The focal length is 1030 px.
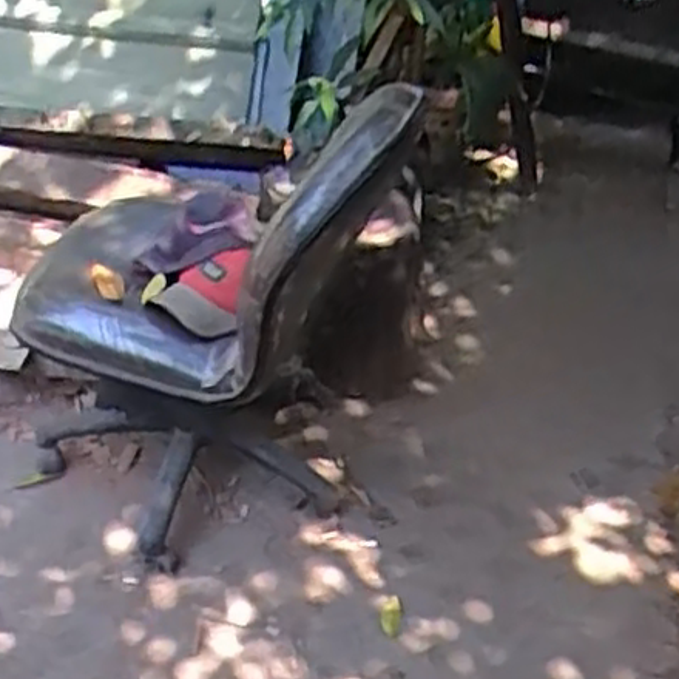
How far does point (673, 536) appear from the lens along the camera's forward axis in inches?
74.93

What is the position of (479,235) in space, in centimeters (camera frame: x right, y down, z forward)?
(35.4, -26.2, 280.6)

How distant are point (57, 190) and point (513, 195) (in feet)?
3.99

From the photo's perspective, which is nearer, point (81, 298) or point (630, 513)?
point (81, 298)

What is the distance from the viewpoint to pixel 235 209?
1724 mm

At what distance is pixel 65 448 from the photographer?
6.307 ft

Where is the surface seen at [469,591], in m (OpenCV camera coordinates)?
(0.223, 0.434, 1.766)

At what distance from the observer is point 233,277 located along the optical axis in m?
1.65

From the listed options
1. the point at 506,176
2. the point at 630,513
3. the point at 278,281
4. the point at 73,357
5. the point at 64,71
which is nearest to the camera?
the point at 278,281

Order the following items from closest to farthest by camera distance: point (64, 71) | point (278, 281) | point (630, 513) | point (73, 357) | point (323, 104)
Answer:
1. point (278, 281)
2. point (73, 357)
3. point (630, 513)
4. point (323, 104)
5. point (64, 71)

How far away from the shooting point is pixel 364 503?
1932 mm

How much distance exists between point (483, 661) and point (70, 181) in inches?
59.02

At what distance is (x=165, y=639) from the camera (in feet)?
5.39

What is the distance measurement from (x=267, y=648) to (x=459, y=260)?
1.29 m

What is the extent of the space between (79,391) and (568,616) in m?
1.03

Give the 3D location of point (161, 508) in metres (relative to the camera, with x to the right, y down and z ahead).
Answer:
(-0.318, 0.302, 1.800)

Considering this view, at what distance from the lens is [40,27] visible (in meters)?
2.51

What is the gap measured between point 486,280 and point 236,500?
1020mm

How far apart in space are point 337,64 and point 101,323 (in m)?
0.99

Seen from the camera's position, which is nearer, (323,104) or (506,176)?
(323,104)

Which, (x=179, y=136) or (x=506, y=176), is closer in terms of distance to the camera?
(x=179, y=136)

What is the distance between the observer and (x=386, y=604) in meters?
1.72

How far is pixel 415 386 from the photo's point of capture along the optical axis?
218.7cm
